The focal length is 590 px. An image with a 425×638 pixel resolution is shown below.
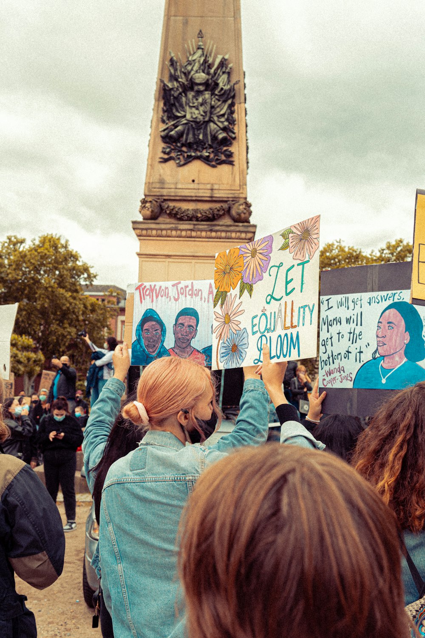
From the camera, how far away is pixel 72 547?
634 centimetres

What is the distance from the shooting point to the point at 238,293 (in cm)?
335

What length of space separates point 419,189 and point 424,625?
2.09 meters

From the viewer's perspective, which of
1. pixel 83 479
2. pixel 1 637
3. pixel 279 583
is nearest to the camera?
pixel 279 583

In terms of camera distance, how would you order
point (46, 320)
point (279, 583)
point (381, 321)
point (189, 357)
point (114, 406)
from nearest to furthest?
point (279, 583) < point (114, 406) < point (381, 321) < point (189, 357) < point (46, 320)

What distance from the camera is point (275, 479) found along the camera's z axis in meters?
0.78

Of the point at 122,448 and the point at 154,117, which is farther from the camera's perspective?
the point at 154,117

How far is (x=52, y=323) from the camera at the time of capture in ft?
114

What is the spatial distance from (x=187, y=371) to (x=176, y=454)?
0.28 metres

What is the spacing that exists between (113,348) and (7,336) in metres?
2.96

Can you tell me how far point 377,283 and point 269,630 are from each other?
2704 mm

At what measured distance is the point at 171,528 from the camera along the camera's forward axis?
1561 mm

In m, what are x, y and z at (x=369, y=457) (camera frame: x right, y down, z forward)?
(0.46, 0.41, 1.74)

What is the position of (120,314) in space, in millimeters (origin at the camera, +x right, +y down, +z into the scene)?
(-10395, -458, 66938)

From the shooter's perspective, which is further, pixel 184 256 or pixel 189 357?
pixel 184 256

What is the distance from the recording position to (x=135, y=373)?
14.5 feet

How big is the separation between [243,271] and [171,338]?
1032mm

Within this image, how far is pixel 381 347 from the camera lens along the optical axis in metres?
3.22

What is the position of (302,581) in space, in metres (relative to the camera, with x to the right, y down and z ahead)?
(0.11, 0.32, 0.72)

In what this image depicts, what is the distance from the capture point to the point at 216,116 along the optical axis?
29.3 feet

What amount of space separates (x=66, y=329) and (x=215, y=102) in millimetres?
27502

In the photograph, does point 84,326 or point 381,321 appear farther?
point 84,326

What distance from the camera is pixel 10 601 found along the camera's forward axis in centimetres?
204
